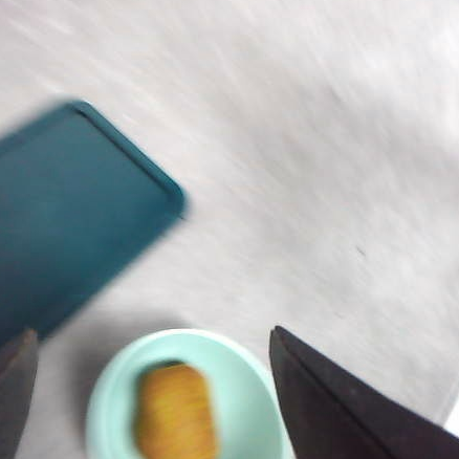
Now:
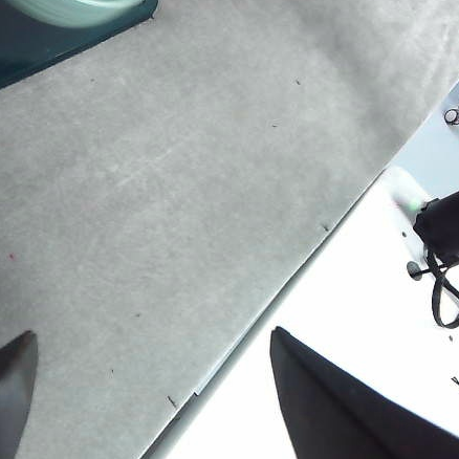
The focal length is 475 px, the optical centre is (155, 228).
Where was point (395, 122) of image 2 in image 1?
out of view
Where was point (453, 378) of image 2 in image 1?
out of view
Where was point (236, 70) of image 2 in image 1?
[283, 255]
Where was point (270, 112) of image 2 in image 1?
[329, 298]
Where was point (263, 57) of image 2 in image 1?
[314, 229]
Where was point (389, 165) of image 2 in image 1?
out of view
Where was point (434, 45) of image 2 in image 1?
out of view
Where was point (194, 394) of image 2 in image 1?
out of view
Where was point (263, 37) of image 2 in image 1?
[311, 205]
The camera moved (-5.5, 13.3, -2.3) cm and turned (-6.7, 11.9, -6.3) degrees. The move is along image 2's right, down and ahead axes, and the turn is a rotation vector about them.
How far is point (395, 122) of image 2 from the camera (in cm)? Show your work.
In image 1: out of view, so can't triangulate
Depth ≈ 54.2 cm
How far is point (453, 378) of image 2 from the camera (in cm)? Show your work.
In image 1: out of view, so can't triangulate
Depth ≈ 43.2 cm
